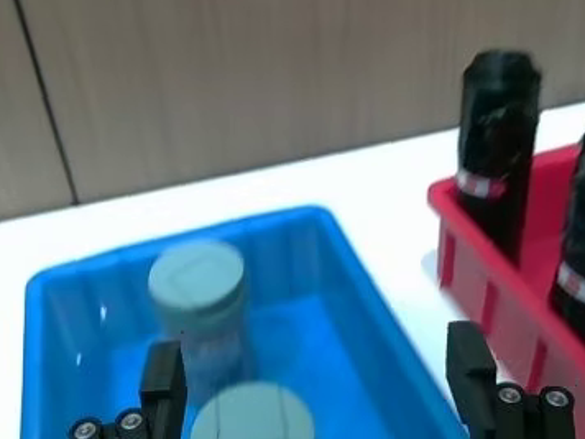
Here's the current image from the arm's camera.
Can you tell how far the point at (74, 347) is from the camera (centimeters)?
Its depth is about 38.2 centimeters.

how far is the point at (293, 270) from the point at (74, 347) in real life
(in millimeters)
135 millimeters or so.

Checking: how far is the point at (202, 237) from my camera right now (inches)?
14.8 inches.

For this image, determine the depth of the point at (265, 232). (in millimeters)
I'd estimate 387 millimeters.

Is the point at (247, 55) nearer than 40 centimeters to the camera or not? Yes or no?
no

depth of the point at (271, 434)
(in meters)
Around 0.259 meters.

